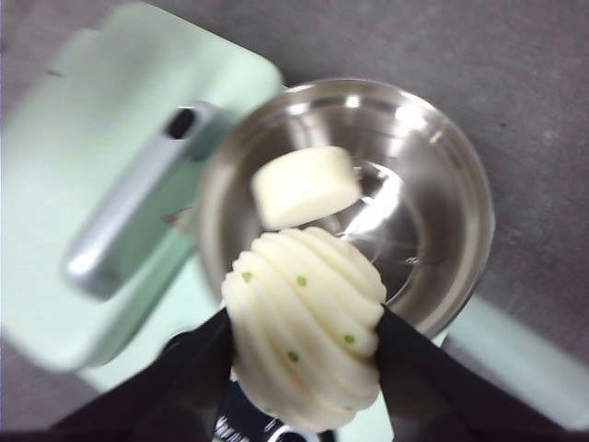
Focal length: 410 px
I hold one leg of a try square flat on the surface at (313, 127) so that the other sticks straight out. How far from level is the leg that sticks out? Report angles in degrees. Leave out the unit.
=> 46
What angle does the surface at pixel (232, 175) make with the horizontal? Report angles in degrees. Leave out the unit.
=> 64
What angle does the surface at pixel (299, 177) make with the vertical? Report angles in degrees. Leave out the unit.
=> 80
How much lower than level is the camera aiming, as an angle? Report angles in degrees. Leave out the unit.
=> 74
